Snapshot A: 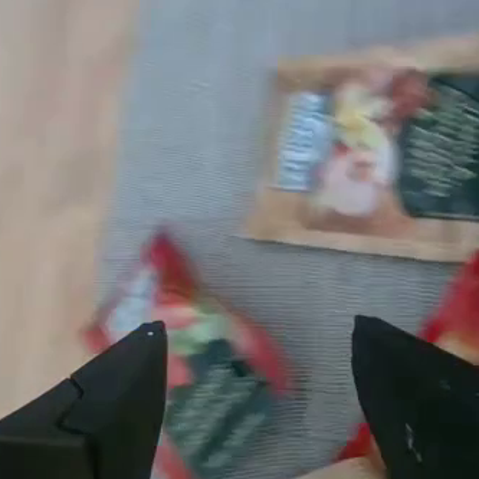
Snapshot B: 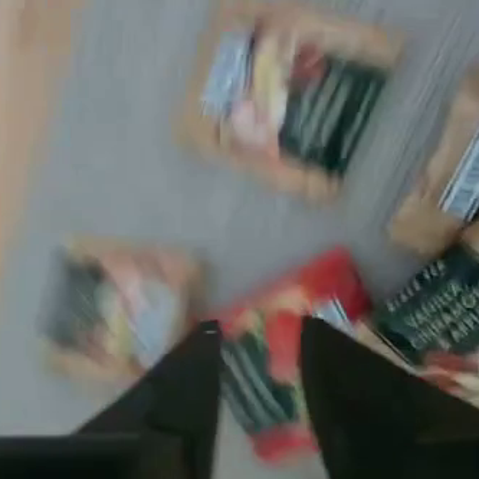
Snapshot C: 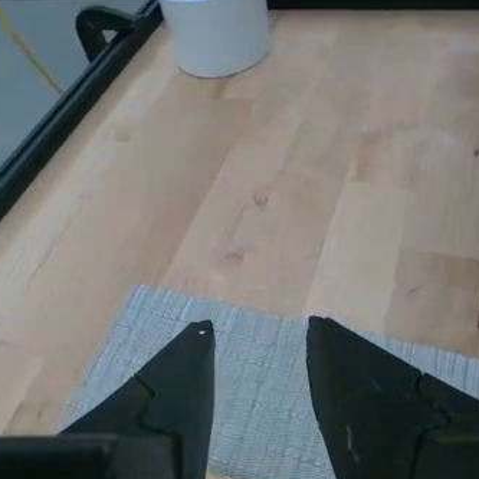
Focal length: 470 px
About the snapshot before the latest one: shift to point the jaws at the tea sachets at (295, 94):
Right: 0.8 inches, up: 2.0 inches
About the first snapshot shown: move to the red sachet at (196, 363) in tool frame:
Left: 0.6 inches, down: 1.1 inches, forward: 1.1 inches
